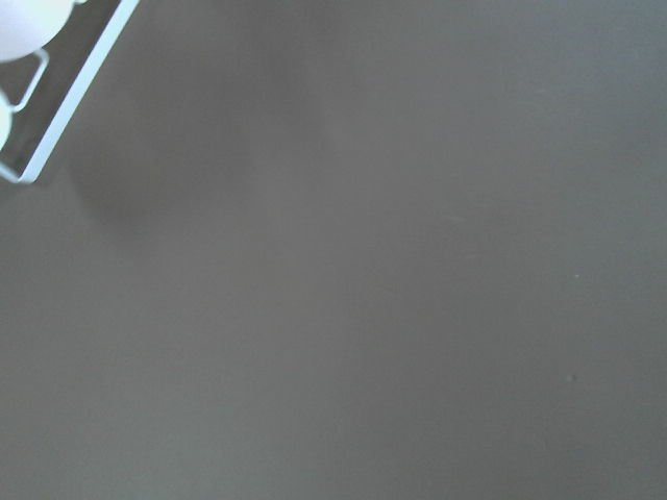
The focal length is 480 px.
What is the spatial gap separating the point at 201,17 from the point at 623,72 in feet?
0.908

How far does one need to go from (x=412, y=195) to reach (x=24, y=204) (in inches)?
10.65

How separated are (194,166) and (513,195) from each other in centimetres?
21.6

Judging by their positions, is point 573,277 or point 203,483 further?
point 203,483

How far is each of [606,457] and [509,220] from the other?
17.8cm

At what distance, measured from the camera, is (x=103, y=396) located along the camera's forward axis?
35.0 cm

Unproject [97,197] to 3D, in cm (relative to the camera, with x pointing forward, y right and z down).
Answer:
(33.7, -16.5, -3.9)

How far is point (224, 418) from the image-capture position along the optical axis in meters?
0.345

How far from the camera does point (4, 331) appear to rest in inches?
13.78

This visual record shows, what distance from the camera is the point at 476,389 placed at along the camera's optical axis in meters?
0.331

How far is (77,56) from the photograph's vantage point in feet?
1.085

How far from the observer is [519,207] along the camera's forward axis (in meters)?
0.322

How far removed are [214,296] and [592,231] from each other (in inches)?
10.14

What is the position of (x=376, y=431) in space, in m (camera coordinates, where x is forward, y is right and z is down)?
(0.338, 0.030, 0.125)

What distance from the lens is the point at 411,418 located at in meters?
0.336

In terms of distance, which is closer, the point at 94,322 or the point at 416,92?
the point at 416,92

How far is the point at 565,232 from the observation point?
323 mm

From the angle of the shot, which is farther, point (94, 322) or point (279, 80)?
point (94, 322)

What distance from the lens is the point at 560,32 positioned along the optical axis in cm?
31.1

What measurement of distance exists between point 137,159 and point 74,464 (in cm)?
22.8

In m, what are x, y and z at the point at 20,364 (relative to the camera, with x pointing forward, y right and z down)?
(0.351, -0.228, 0.081)
